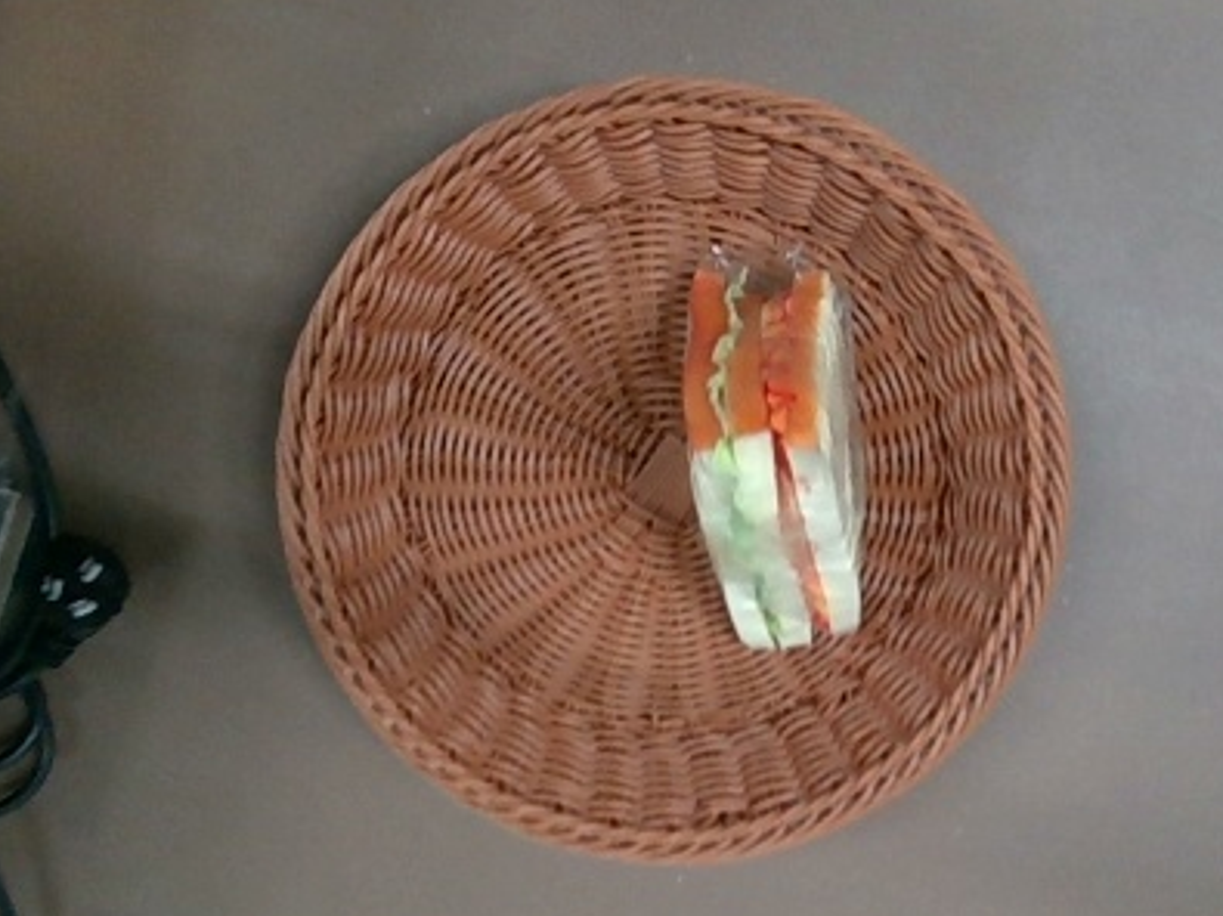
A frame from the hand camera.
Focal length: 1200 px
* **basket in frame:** YES.
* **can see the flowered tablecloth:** NO.
